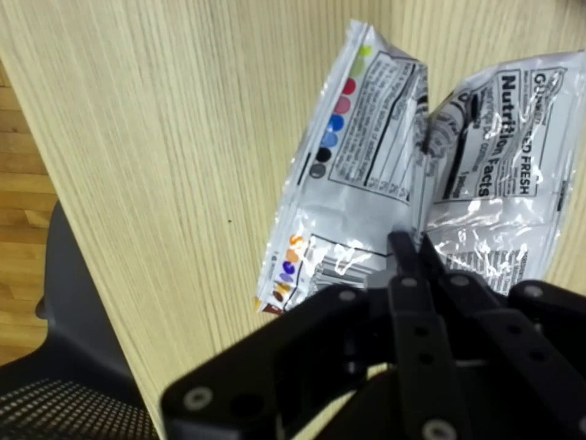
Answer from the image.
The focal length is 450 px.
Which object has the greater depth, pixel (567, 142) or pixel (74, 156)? Pixel (74, 156), it's more distant.
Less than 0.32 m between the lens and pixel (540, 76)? Yep
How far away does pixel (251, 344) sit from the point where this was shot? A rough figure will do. Maybe 0.10 m.
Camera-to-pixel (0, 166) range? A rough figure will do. 1.30 m.
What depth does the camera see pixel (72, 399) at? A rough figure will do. Around 0.75 m.
